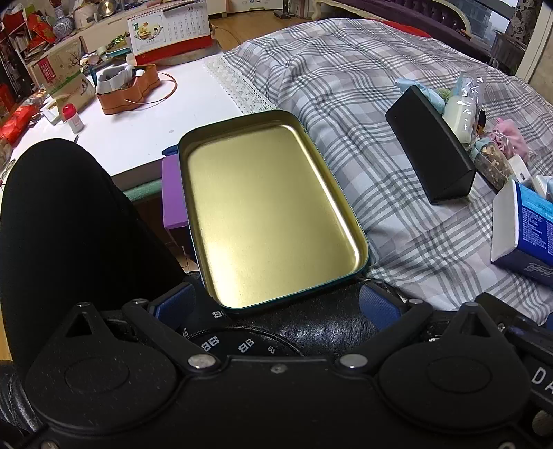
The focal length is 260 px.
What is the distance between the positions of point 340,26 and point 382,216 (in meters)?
0.581

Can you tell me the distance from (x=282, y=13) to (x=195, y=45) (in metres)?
1.862

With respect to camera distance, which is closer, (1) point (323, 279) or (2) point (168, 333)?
(2) point (168, 333)

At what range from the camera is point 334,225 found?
0.335 metres

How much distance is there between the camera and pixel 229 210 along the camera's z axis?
345 mm

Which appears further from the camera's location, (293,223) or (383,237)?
(293,223)

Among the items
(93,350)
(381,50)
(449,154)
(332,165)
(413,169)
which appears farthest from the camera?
(381,50)

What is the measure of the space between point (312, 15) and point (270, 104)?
214.5cm

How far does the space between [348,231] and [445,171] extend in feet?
0.478

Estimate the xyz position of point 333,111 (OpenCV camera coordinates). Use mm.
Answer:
(83, -176, 364)

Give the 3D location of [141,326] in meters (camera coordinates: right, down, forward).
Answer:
(-0.046, 0.033, 0.073)

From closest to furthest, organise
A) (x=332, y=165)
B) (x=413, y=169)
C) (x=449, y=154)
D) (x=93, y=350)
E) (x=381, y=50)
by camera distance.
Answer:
(x=93, y=350) < (x=449, y=154) < (x=413, y=169) < (x=332, y=165) < (x=381, y=50)

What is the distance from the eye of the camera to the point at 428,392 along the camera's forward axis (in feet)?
0.139

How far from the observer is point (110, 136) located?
465mm

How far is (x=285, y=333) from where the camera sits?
0.832ft

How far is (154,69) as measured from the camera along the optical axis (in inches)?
21.01

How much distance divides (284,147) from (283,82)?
0.138 m

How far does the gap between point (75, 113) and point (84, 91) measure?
13.9cm

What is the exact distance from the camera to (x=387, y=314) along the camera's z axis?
10.3cm

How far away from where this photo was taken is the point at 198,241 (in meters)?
0.316

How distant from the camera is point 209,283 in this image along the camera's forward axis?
0.293 m

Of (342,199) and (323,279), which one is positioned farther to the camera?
(342,199)

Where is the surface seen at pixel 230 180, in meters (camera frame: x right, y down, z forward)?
(-0.072, -0.067, 0.372)
